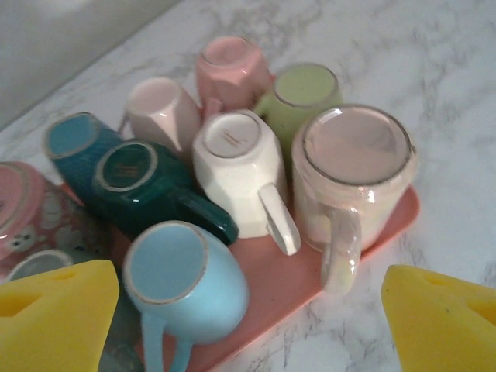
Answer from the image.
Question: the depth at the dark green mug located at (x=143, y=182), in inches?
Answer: 8.7 in

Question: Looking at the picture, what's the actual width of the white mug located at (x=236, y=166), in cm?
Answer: 6.7 cm

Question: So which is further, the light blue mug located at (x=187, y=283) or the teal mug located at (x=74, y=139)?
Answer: the teal mug

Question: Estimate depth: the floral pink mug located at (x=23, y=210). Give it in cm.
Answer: 21.9 cm

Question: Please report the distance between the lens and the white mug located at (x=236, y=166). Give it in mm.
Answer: 224 mm

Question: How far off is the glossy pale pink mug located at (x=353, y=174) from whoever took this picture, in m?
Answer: 0.199 m

